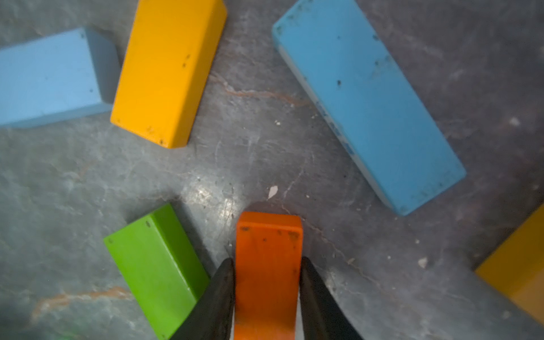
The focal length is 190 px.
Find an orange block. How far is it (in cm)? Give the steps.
Location: (269, 234)
Opposite edges: (235, 275), (299, 278)
Span in pixels = sqrt((299 - 235)**2 + (278 - 275)**2) = 64 px
True span ~ 2.7 cm
Distance from the camera = focal length * true span / span in pixels = 190 * 2.7 / 64 = 8.0 cm
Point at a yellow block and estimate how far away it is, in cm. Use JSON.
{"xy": [178, 27], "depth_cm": 7.5}
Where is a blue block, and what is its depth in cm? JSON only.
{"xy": [344, 67], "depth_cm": 7.1}
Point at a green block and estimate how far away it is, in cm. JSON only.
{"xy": [150, 248], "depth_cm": 8.8}
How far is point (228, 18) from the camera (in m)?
0.09
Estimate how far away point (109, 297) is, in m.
0.11
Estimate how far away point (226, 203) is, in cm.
9.8
